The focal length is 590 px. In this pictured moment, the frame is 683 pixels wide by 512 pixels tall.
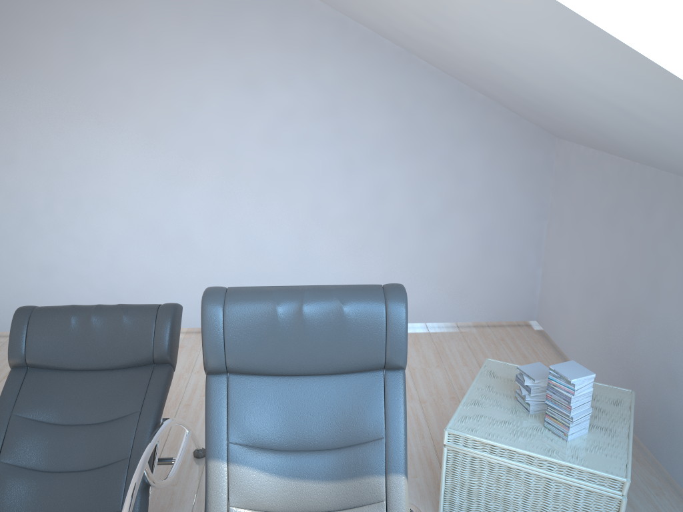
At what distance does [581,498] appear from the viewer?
238 centimetres

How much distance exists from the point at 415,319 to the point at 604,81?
3.10 metres

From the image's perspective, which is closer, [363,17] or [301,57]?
[363,17]

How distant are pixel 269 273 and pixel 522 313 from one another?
6.71 feet

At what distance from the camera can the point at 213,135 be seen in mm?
4189

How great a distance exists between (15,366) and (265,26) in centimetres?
262

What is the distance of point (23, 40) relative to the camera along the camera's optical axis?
3.93 metres

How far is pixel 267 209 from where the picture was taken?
438 cm

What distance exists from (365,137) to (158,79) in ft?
4.87

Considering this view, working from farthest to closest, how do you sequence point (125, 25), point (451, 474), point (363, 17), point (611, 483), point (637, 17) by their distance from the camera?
1. point (125, 25)
2. point (363, 17)
3. point (451, 474)
4. point (611, 483)
5. point (637, 17)

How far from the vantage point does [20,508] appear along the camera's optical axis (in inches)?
89.2

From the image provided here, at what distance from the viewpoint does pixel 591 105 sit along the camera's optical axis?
2.31 m

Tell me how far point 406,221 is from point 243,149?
4.30 feet

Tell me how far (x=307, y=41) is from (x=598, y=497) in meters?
3.20

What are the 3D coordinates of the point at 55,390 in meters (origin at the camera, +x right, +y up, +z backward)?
(-1.25, -0.59, -2.59)

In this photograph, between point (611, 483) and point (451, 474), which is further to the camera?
point (451, 474)

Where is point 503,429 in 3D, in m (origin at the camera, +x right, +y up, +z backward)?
(0.71, -0.76, -2.58)

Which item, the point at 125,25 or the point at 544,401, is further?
the point at 125,25

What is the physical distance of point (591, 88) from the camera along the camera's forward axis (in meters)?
2.01

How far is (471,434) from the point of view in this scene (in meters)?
2.55

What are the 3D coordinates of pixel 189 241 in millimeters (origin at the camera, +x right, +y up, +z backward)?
(-1134, 107, -4422)

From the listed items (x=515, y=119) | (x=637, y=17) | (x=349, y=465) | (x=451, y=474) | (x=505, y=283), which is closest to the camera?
(x=637, y=17)

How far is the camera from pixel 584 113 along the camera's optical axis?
8.55 ft
